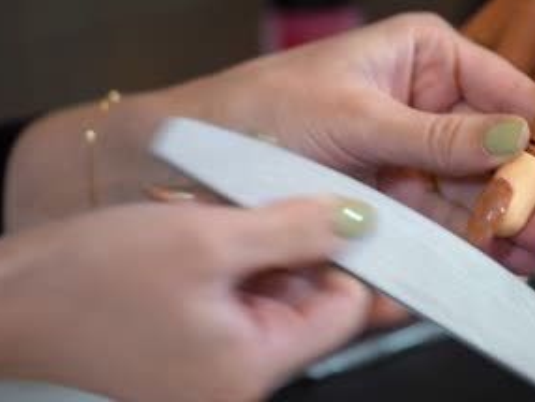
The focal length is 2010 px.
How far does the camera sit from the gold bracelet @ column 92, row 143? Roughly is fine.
The camera sees the gold bracelet @ column 92, row 143 at a depth of 73 cm.
